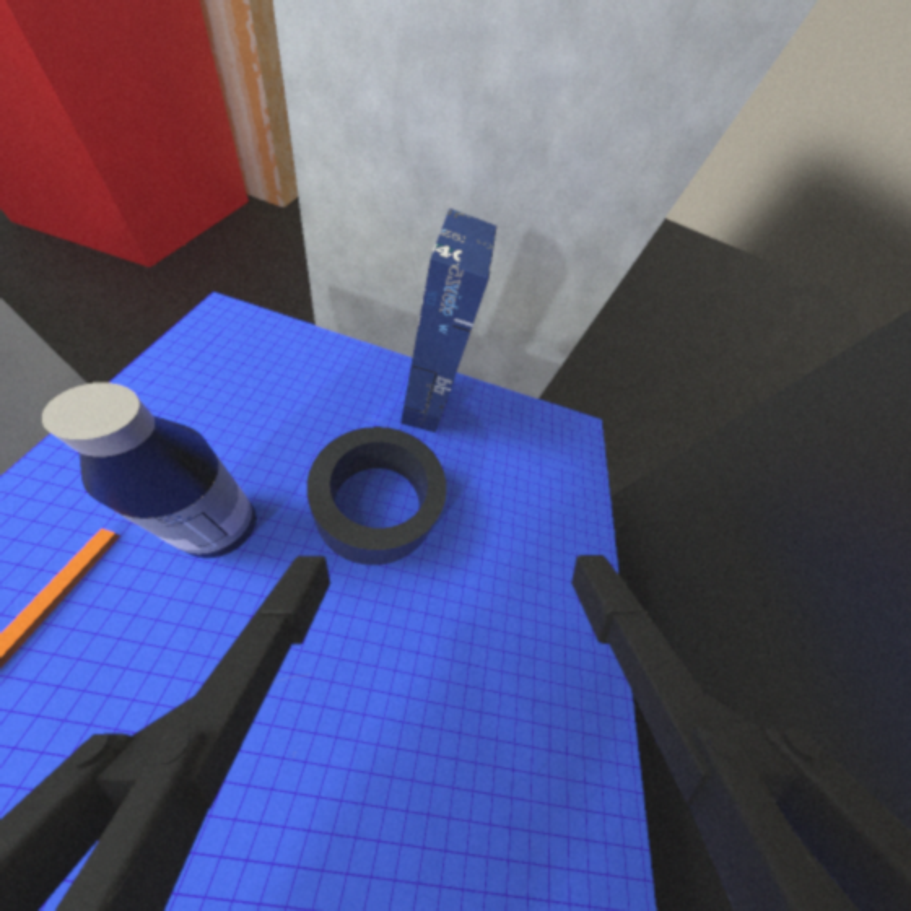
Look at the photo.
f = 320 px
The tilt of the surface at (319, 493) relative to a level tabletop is 0°.
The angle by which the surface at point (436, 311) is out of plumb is 0°.
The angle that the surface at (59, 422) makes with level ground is 0°.
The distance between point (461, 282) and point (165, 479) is 20.1 cm.
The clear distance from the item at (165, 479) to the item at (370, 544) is 4.3 cm.
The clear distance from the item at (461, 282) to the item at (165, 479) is 15.5 cm.
